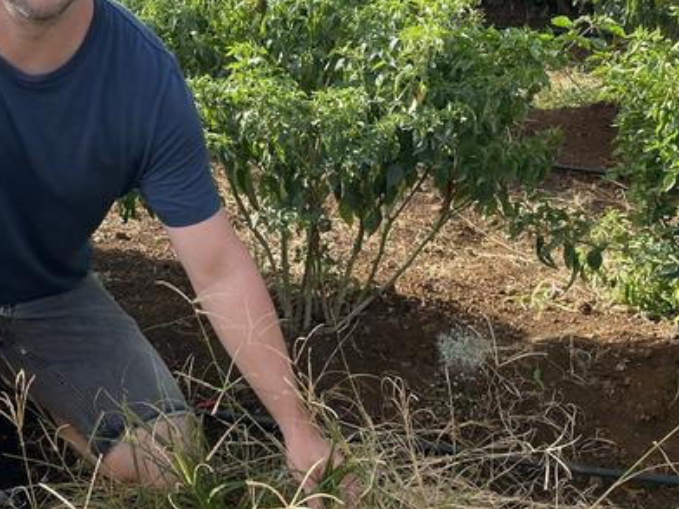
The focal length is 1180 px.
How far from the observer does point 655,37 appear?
3.03 meters

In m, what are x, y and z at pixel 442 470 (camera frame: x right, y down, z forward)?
(0.22, 0.46, 2.55)

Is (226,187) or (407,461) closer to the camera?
(407,461)

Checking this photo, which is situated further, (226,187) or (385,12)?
(226,187)

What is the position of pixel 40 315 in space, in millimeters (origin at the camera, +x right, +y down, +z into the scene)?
(-681, 140, 2641)

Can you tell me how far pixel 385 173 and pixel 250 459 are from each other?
75 cm

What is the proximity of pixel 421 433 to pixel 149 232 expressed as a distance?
51.1 inches

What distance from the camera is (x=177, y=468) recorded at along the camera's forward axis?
233cm

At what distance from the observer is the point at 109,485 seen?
2.41 meters

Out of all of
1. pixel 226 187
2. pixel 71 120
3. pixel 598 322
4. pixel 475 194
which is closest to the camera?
pixel 71 120

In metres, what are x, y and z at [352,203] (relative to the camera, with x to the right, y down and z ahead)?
(0.03, -0.12, 2.82)

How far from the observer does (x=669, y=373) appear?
3123mm

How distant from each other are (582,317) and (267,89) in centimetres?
129

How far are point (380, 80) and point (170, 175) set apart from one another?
64 centimetres

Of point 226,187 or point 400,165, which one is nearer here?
point 400,165

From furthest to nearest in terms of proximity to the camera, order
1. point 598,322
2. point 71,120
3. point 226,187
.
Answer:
1. point 226,187
2. point 598,322
3. point 71,120

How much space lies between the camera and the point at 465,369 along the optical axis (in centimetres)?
314

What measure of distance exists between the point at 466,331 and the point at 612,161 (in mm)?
1533

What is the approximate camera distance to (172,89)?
239 centimetres

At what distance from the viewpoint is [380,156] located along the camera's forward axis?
2676 mm

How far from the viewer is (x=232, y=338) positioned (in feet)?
7.60

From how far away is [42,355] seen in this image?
2.60 metres

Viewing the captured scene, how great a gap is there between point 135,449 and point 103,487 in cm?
15
